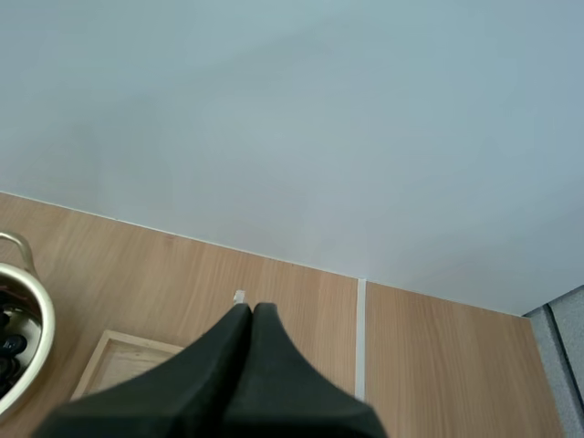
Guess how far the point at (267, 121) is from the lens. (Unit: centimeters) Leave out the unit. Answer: 31.3
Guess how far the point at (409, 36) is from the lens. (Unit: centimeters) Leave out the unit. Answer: 24.0
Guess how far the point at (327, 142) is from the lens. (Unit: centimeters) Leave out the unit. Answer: 32.2
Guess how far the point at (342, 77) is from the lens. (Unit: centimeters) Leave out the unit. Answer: 27.0
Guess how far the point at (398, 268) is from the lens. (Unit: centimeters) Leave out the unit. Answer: 47.3
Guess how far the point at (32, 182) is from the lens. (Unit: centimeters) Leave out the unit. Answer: 43.9
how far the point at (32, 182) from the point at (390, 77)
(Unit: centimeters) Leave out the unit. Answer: 44.1
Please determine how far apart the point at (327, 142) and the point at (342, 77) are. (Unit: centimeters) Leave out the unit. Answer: 6.5
